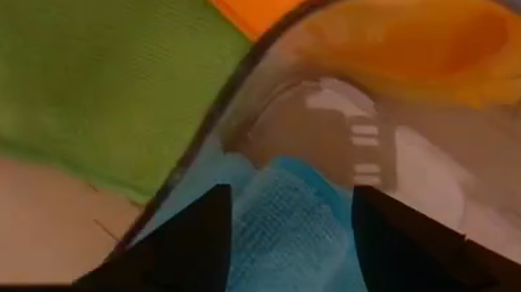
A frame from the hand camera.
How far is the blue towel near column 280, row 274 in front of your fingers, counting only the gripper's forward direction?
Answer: Approx. 0.8 cm
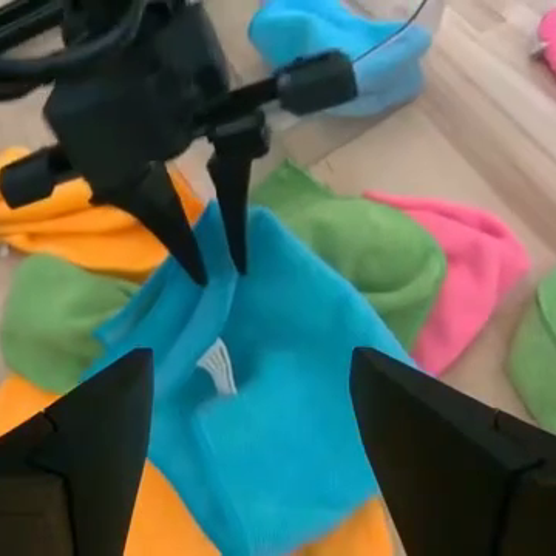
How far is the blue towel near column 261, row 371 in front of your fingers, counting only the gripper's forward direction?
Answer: Approx. 16.2 cm
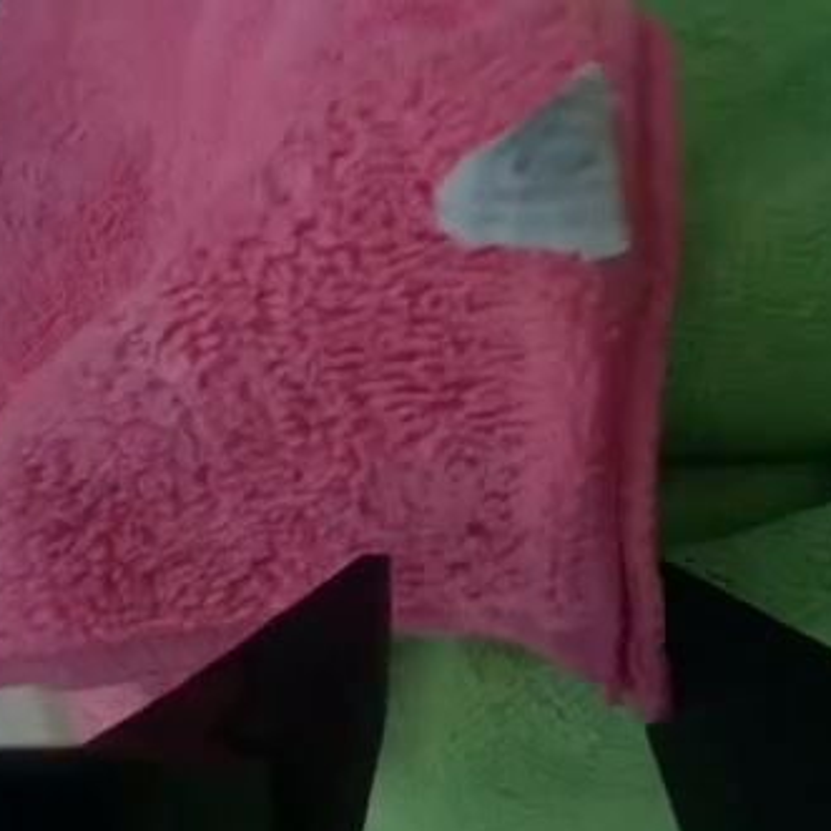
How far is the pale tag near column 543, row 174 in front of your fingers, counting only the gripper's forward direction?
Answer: Approx. 0.6 cm
